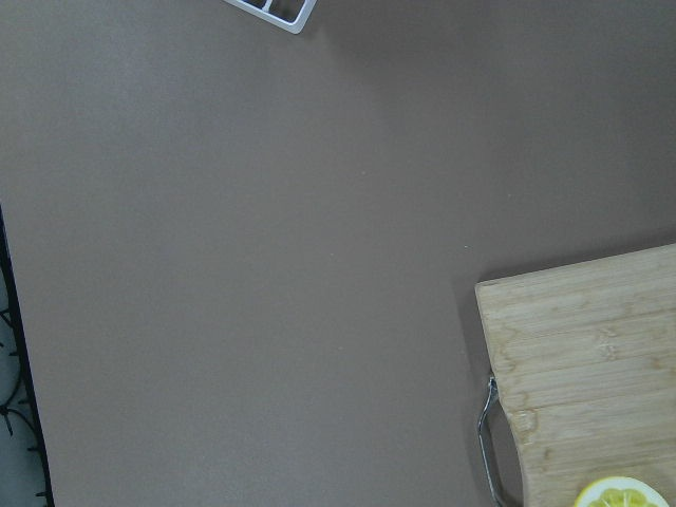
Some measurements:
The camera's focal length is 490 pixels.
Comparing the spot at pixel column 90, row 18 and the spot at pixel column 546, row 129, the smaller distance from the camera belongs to the spot at pixel column 546, row 129.
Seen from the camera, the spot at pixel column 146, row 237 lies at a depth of 37.2 cm.
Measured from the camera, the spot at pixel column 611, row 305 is 30.5 cm away.
